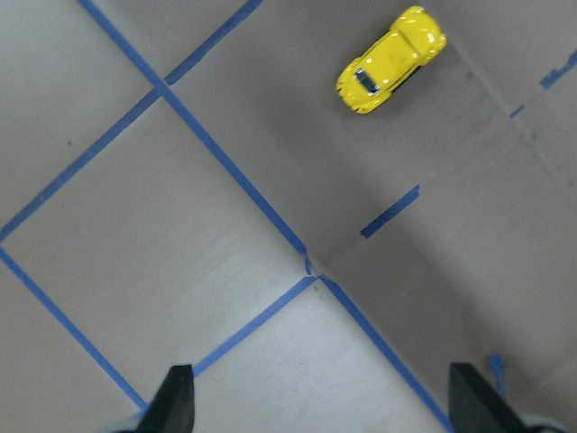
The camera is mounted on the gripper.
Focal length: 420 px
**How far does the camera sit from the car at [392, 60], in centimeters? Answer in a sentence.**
In this image, the depth of the car at [392, 60] is roughly 37.8 centimeters.

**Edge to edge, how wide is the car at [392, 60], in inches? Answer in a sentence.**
The width across the car at [392, 60] works out to 1.7 inches.

